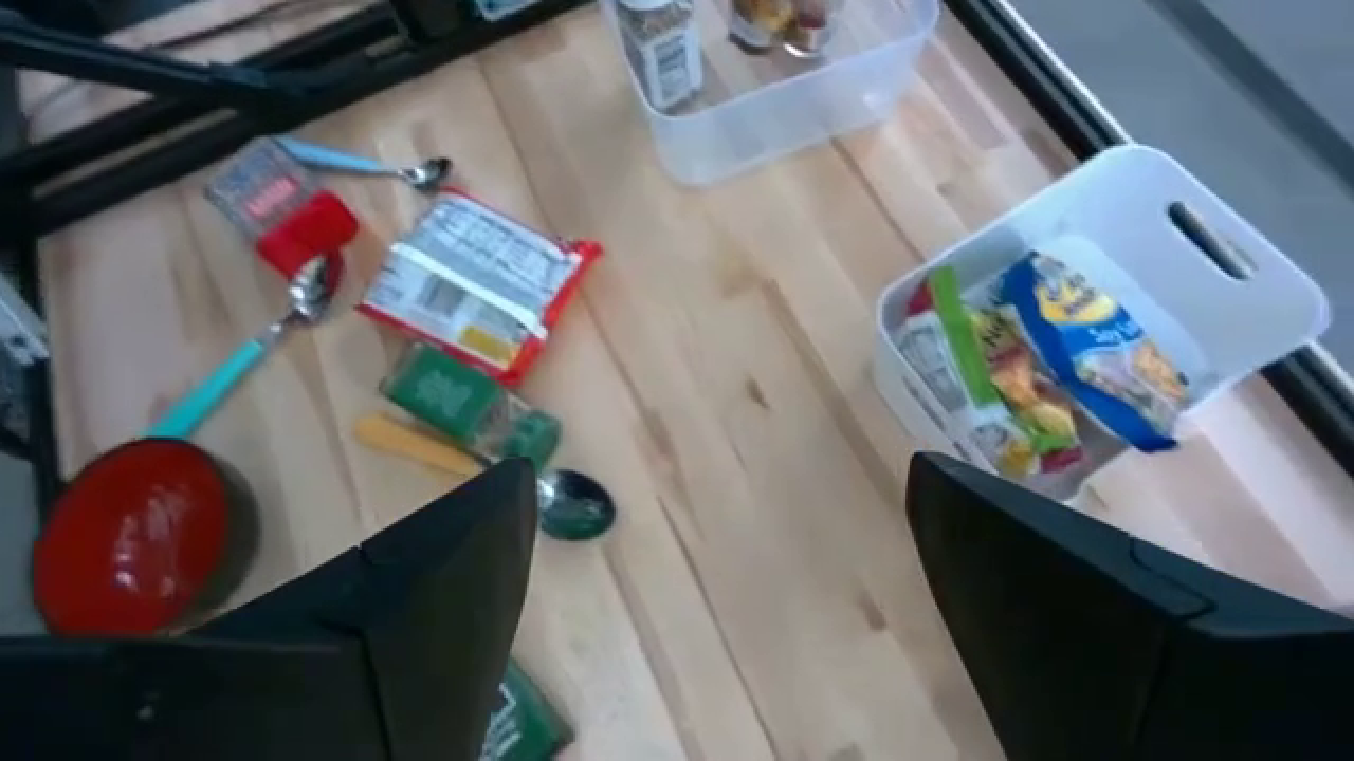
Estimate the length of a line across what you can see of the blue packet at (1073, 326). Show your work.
Actual size ≈ 10.5 cm
Endpoints: (1018, 263), (1175, 442)
Apparent size = √((1175 - 1018)² + (442 - 263)²) = 238 px
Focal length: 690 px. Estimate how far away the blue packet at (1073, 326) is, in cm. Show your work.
Distance = focal length · actual size / apparent size = 690 · 10.5 / 238 = 30.4 cm
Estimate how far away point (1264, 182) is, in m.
1.389
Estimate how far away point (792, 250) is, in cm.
47.0
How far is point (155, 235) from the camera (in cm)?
52.7
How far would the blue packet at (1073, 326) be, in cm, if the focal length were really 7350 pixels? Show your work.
Distance = focal length · actual size / apparent size = 7350 · 10.5 / 238 = 324.3 cm
